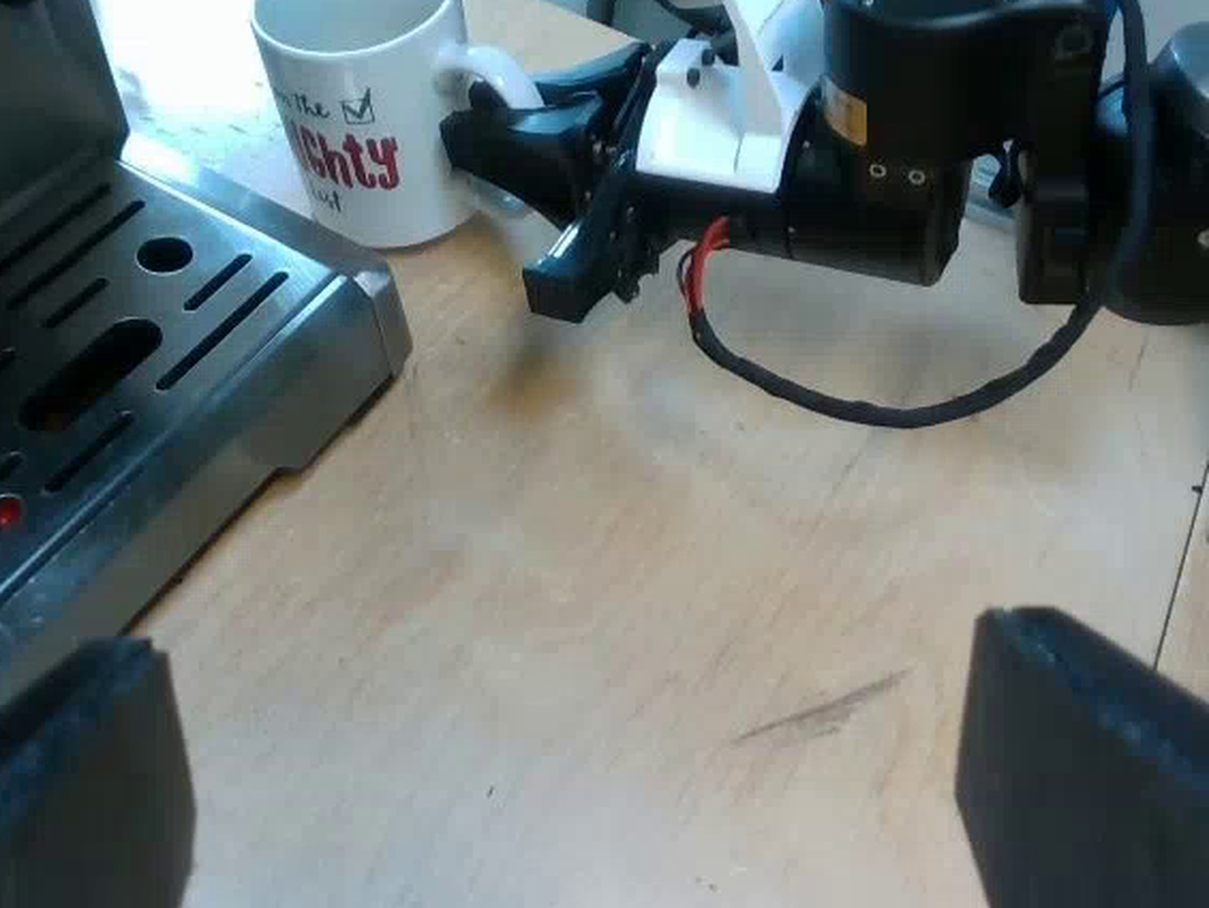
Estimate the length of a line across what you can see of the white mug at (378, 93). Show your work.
Actual span: about 8.8 cm
Opposite edges: (285, 128), (496, 49)
Apparent span = sqrt((496 - 285)^2 + (128 - 49)^2) = 225 px
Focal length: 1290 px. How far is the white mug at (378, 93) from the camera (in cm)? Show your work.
Distance from the camera = focal length * actual span / apparent span = 1290 * 8.8 / 225 = 50.5 cm
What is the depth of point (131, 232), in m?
0.463
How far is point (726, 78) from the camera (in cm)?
41.2
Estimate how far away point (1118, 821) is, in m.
0.093
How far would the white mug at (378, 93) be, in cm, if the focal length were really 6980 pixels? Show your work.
Distance from the camera = focal length * actual span / apparent span = 6980 * 8.8 / 225 = 273.0 cm
